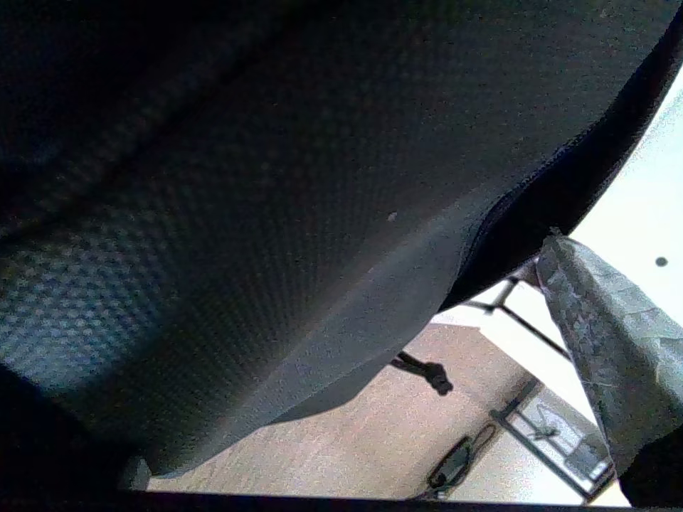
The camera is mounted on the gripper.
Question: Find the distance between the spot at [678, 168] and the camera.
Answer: Around 50.2 cm

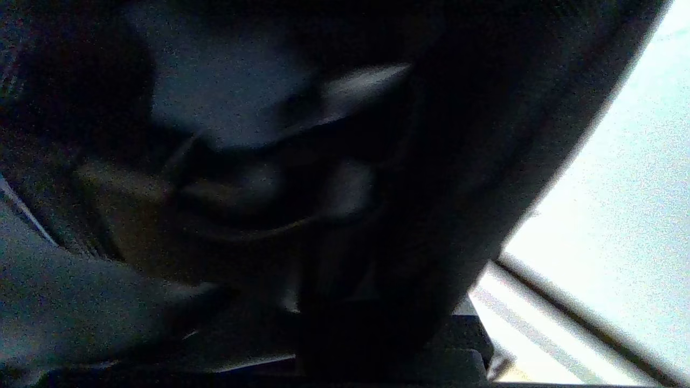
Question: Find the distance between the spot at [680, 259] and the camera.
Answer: Around 43.7 cm

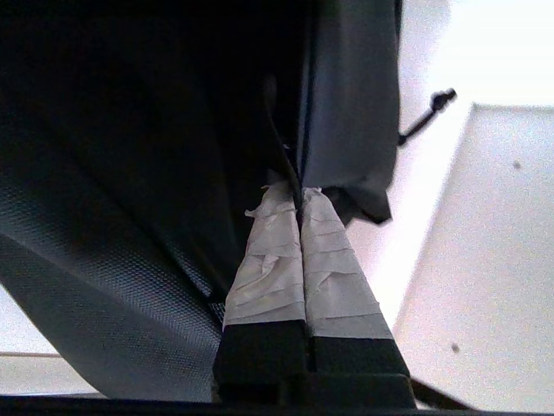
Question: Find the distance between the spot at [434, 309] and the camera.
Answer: Around 64.7 cm

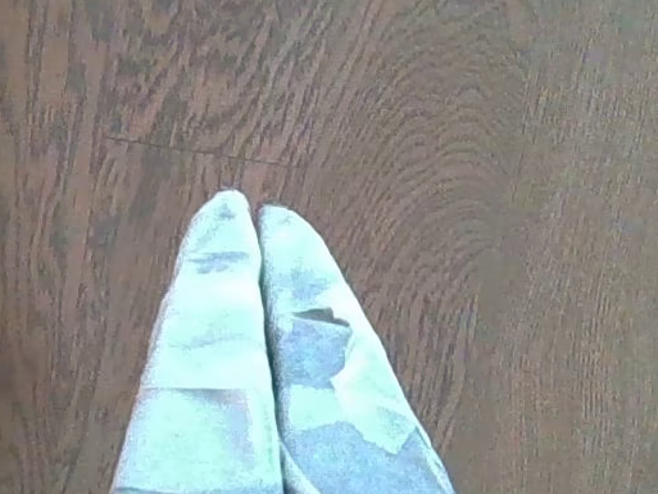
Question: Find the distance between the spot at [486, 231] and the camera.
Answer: Around 58.2 cm

